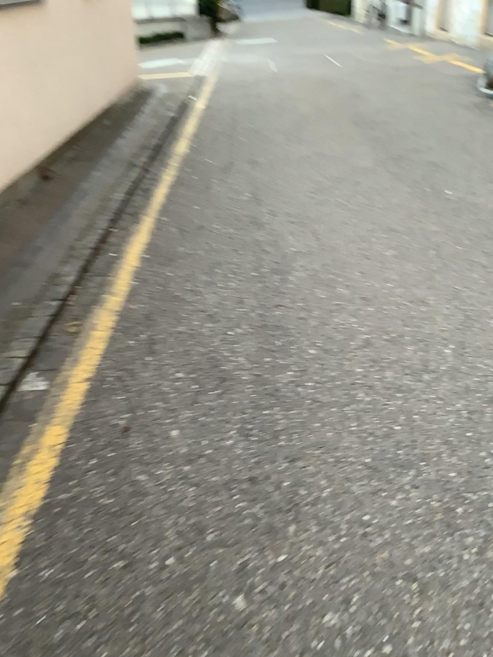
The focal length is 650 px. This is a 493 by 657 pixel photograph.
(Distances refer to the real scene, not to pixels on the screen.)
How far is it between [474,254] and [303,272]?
2.95ft

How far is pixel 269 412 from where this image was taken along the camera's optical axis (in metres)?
2.21

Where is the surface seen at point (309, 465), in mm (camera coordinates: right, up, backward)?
(187, -408, -1949)

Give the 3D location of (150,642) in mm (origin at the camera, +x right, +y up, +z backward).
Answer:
(-213, -695, -1432)

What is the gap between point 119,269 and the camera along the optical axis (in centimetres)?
350

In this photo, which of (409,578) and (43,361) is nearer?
(409,578)

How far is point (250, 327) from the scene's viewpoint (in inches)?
110

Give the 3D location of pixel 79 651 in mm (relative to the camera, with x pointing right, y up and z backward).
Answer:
(-367, -713, -1422)

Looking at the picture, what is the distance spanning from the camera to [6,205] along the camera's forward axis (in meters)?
4.28

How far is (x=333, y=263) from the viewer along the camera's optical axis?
3.38 metres

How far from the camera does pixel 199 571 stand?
1602 mm

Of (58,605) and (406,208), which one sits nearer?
(58,605)

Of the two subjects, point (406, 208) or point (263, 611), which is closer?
point (263, 611)

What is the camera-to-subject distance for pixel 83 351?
2690mm

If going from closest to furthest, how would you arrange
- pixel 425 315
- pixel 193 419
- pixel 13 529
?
pixel 13 529 < pixel 193 419 < pixel 425 315

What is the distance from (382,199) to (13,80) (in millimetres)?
2614

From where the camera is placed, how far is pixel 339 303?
2953 millimetres

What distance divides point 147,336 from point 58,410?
598mm

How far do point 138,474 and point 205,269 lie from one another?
1.65 meters

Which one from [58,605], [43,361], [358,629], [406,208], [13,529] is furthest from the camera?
[406,208]

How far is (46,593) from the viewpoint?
157 cm

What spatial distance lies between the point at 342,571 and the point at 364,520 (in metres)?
0.19

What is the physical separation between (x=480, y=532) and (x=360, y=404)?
653 millimetres
